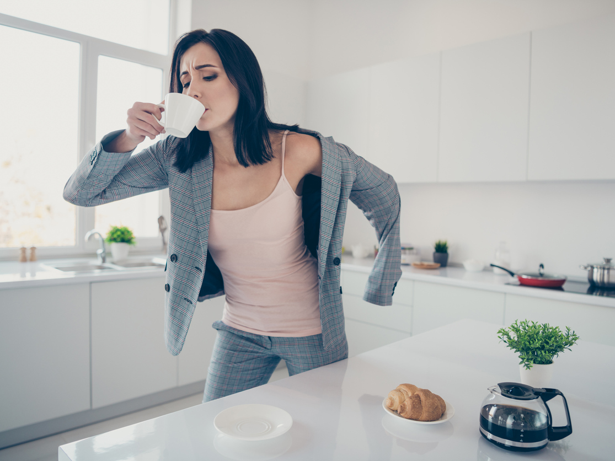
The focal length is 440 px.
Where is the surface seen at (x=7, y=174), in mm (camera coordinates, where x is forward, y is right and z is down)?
(2642, -1786, -334)

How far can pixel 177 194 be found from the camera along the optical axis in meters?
1.18

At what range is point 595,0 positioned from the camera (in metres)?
2.56

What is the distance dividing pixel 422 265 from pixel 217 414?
2.38 meters

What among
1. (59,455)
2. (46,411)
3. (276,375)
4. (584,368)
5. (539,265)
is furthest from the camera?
(276,375)

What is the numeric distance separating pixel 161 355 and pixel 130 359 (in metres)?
0.18

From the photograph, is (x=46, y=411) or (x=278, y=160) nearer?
(x=278, y=160)

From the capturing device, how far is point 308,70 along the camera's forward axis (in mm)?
4184

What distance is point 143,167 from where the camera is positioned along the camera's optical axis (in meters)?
1.24

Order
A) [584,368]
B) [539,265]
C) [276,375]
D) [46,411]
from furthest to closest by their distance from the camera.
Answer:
[276,375] > [539,265] > [46,411] > [584,368]

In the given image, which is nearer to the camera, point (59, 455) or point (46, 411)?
point (59, 455)

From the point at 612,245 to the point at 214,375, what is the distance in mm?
2396

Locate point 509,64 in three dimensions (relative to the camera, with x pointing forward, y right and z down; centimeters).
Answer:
(254, 117, -96)

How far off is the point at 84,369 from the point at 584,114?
2890mm

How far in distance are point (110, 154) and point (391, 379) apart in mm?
883

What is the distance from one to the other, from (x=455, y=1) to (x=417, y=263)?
74.7 inches

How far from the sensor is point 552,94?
238cm

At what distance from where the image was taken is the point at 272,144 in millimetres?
1256

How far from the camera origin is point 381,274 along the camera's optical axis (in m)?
1.30

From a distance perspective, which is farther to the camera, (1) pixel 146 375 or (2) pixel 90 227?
(2) pixel 90 227

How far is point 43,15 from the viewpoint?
2.75 meters

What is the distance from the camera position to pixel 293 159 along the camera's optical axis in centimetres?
124

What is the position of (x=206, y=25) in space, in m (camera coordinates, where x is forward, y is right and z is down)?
(3.28, -0.75, -1.53)
